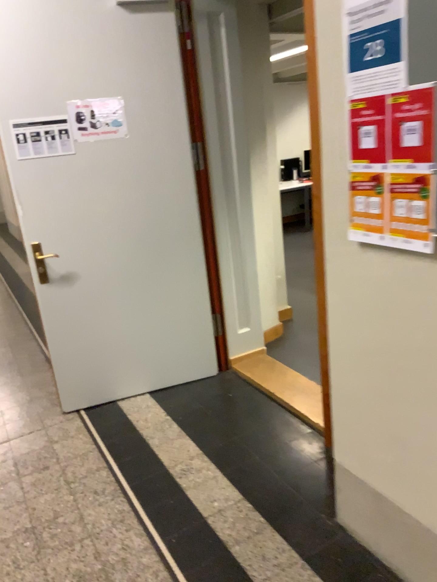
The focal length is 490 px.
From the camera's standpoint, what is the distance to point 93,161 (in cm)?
272

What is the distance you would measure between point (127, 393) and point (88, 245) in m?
0.99

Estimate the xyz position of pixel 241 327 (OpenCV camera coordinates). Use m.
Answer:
(0.17, 0.30, 3.42)

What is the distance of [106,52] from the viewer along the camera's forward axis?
261 cm

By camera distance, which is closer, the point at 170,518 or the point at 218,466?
the point at 170,518

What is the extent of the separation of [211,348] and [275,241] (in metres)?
1.06

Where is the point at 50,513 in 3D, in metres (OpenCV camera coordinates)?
(-0.75, 1.03, 2.19)

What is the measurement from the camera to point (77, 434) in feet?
9.13

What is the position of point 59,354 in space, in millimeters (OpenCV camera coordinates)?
(-950, 421, 2924)

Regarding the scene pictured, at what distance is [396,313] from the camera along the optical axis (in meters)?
1.42

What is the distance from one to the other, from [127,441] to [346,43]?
7.16ft

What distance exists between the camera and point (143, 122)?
275 centimetres

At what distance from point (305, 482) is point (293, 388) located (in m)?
0.82

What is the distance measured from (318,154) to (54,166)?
1609 mm

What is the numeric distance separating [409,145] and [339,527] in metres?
1.48

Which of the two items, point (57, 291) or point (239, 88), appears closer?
point (57, 291)

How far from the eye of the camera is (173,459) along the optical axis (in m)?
2.46

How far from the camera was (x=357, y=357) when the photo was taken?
5.30 feet

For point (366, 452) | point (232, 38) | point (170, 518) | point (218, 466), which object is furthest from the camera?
point (232, 38)

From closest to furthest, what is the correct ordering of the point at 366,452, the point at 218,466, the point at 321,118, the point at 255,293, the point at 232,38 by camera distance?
the point at 321,118 → the point at 366,452 → the point at 218,466 → the point at 232,38 → the point at 255,293

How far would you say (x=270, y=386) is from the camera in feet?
9.90

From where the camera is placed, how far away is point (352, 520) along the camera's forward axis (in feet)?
6.08

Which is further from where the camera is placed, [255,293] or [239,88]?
[255,293]
